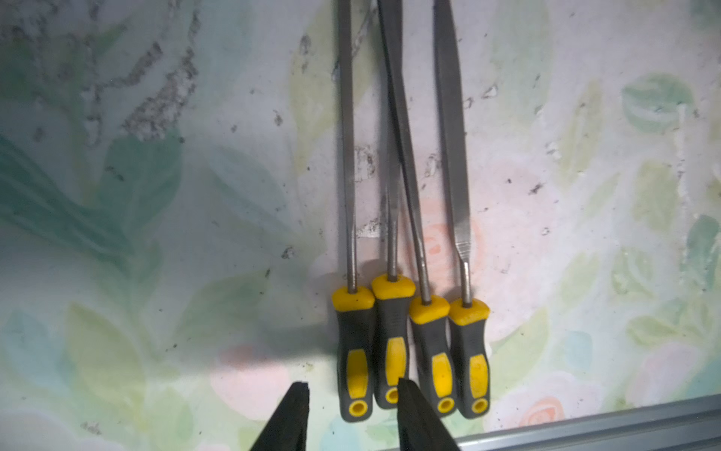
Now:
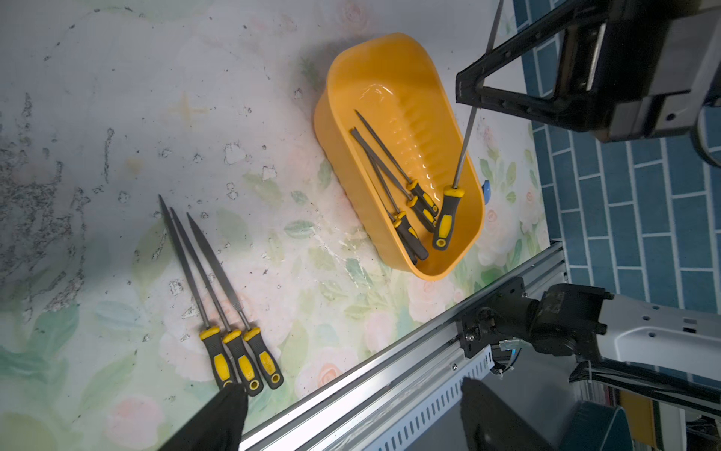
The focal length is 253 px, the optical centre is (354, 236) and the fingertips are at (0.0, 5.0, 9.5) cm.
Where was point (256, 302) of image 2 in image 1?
[492, 250]
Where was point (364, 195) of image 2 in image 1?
out of view
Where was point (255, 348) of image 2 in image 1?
[464, 343]
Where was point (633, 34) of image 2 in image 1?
out of view
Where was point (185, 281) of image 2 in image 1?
[382, 156]
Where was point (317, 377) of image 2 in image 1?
[524, 412]
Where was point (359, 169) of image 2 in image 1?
out of view
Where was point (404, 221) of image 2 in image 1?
out of view
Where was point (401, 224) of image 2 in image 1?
out of view
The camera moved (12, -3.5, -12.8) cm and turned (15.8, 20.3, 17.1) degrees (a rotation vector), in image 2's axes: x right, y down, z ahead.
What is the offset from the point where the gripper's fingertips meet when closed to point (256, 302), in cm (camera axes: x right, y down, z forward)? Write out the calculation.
In image 1: (492, 250)
Lens distortion: small
Without the rotation = (492, 250) rotated by (-15.8, -20.3, -17.1) degrees = (402, 290)
Disparity in x = 402 - 256 = 146 px
Pixels from centre = 402 - 354 = 48 px
Depth = (focal length * move right - pixels from centre * move ahead) / disparity = (253 * 12 - 48 * (-12.8)) / 146 = (3036 - (-614.4)) / 146 = 3650.4 / 146 = 25.0 cm
Right of the camera: about -9.6 cm
Down from the camera: about 6.0 cm
Offset = (right, down, depth) - fingertips = (-9.6, 6.0, 25.0) - (0.0, 5.0, 9.5) = (-9.6, 1.0, 15.5) cm
Between the fingers? no
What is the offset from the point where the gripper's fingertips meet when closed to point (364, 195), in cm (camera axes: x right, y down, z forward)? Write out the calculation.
In image 1: out of view, so can't triangulate
Depth by eye: about 26.5 cm
Right of the camera: about 1.0 cm
Down from the camera: about -4.0 cm
Offset = (right, down, depth) - fingertips = (1.0, -4.0, 26.5) - (0.0, 5.0, 9.5) = (1.0, -9.0, 17.0) cm
Between the fingers? no
